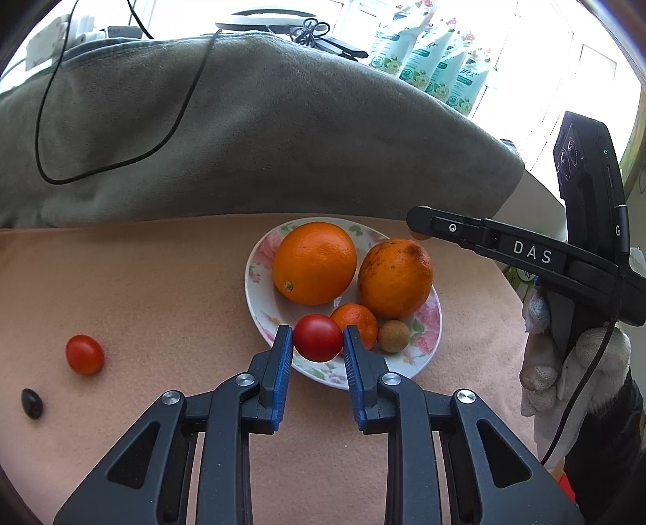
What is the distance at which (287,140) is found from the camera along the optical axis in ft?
0.625

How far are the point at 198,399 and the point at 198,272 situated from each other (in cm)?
15.3

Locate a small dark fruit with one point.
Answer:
(32, 403)

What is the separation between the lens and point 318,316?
0.391 ft

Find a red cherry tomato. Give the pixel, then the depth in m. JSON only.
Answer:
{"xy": [317, 337], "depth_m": 0.111}

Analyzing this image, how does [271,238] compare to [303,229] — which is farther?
[271,238]

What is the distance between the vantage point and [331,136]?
0.203m

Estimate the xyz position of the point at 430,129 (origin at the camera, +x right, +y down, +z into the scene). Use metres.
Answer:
(0.125, -0.154, 0.224)

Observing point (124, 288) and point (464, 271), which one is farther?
point (464, 271)

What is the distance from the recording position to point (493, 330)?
25.7 centimetres

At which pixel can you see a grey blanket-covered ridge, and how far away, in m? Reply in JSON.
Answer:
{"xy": [263, 133], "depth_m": 0.178}

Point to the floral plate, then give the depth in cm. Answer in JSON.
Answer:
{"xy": [258, 311], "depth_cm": 16.7}

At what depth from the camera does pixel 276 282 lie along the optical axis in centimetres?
18.8

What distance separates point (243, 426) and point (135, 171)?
217mm

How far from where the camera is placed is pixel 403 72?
33.0 cm

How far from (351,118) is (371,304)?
165 mm

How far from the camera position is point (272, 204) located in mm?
250

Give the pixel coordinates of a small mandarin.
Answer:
(357, 320)

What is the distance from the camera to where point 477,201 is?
33.8cm

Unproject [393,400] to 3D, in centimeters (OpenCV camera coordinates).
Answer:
(2.5, 4.4, 7.1)

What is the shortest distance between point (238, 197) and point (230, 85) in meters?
0.108

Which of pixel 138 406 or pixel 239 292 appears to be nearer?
pixel 138 406

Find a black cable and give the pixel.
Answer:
(37, 126)
